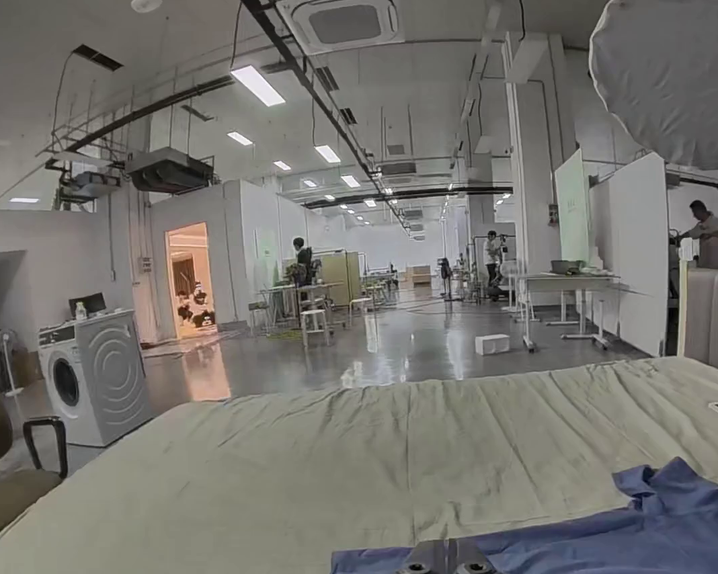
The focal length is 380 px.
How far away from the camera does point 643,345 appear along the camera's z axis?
8.805 feet

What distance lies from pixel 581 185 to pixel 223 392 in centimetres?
429.6

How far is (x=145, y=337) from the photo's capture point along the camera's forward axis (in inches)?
284.25

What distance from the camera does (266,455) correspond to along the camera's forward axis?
2.641 feet

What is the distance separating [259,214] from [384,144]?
3.21m

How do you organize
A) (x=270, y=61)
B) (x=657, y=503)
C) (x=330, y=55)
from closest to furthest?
(x=657, y=503)
(x=270, y=61)
(x=330, y=55)

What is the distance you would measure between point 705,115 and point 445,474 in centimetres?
153.4

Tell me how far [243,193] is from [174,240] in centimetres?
180.7

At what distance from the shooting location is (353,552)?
1.431 ft

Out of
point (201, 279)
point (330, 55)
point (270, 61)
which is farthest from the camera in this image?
point (201, 279)

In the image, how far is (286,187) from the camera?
8653mm

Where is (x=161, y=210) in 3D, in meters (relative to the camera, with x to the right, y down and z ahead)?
(-4.289, -1.815, 7.728)

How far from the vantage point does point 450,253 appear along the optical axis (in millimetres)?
7878

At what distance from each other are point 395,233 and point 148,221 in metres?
5.39

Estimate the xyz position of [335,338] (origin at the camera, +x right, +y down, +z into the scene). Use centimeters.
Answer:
(-33.7, 72.1, 546.1)

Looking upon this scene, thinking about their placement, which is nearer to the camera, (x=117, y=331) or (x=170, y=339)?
(x=117, y=331)

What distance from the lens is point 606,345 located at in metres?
3.13

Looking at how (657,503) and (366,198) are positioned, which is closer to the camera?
(657,503)

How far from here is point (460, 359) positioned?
3464 millimetres

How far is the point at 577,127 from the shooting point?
6.28m

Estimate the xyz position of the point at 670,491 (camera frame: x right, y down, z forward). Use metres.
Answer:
(0.477, 0.300, 0.390)

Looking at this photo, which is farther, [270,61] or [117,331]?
[270,61]

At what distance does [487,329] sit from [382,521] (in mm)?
4684
